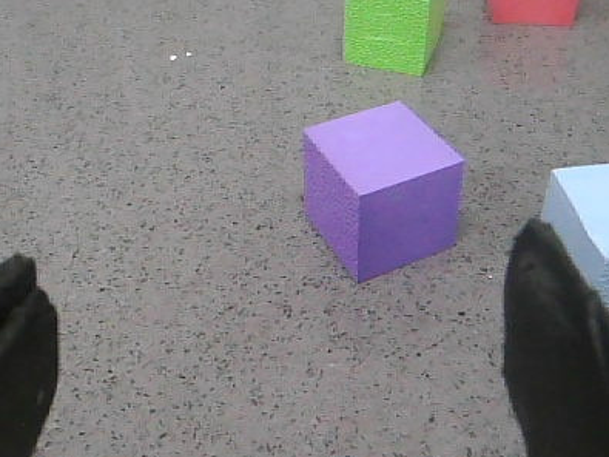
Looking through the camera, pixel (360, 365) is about 35.5cm away.
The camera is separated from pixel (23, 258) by 9.8cm.
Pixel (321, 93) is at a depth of 52.3cm.
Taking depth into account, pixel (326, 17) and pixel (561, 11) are 18.4cm apart.
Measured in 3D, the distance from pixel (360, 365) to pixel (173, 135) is 21.4cm.
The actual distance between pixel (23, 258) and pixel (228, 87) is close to 44.5cm.
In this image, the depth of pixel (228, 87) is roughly 53.1cm.
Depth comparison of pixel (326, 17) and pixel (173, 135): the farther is pixel (326, 17).
